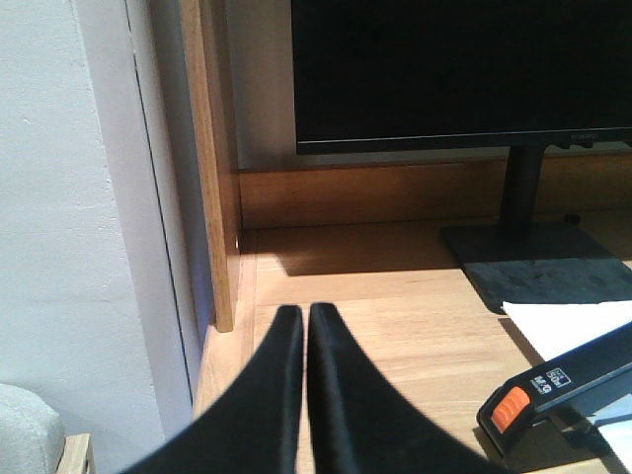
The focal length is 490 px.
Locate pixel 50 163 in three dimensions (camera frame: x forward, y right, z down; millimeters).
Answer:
(381, -196, -42)

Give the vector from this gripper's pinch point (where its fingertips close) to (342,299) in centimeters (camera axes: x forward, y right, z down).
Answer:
(39.2, 4.1, 5.6)

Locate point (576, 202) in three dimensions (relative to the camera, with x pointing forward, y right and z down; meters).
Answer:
(0.678, 0.379, -0.021)

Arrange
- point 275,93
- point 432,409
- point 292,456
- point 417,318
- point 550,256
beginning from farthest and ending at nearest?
point 275,93, point 550,256, point 417,318, point 432,409, point 292,456

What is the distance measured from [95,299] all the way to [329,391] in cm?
40.6

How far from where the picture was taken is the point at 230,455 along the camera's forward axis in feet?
0.198

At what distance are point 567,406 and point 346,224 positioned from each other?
1.274 ft

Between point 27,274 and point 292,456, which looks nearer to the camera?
point 292,456

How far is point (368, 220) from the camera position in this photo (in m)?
0.669

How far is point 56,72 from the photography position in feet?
1.165

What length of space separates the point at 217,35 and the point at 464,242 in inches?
14.66

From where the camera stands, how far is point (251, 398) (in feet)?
0.250

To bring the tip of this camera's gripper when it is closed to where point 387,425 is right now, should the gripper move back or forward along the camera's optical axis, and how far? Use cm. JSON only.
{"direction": "back", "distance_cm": 5.2}

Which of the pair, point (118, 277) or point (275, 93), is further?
point (275, 93)

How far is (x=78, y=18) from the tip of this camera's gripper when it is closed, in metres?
0.324

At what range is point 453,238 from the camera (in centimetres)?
61.2

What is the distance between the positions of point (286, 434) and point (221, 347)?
0.401 m

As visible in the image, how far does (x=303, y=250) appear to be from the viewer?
0.611 meters

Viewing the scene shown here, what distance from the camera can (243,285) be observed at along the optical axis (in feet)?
1.786

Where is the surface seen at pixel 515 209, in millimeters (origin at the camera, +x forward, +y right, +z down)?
(590, 258, -10)

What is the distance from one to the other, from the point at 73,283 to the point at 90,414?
0.151 m

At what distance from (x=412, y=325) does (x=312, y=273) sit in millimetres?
138

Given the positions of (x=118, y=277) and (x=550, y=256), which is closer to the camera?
(x=118, y=277)

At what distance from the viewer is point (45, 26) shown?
1.121 feet

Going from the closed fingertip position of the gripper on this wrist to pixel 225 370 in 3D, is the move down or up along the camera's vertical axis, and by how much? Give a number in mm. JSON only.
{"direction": "down", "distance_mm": 102}

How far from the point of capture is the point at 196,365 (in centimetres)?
60.8

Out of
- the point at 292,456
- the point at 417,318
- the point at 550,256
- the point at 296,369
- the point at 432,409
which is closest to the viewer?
the point at 292,456
